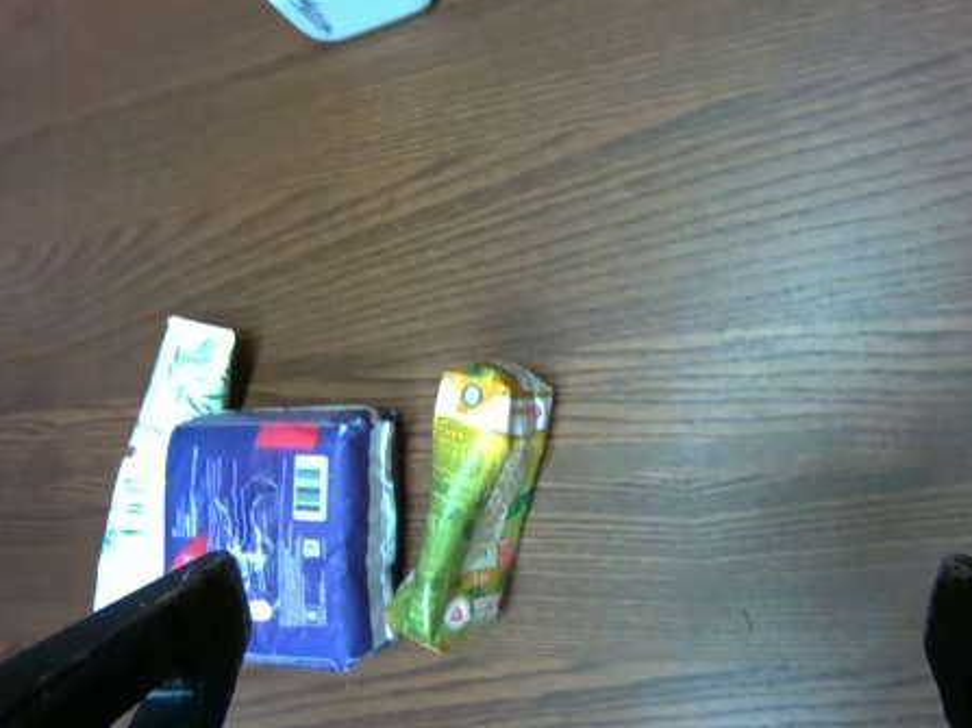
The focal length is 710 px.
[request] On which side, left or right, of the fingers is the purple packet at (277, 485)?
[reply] Left
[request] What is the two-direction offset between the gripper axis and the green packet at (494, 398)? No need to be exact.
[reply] Left 43 millimeters / down 96 millimeters
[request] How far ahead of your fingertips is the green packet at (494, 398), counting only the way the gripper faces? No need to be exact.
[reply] 221 millimeters
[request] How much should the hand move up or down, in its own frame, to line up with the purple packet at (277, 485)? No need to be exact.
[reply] Down 155 millimeters
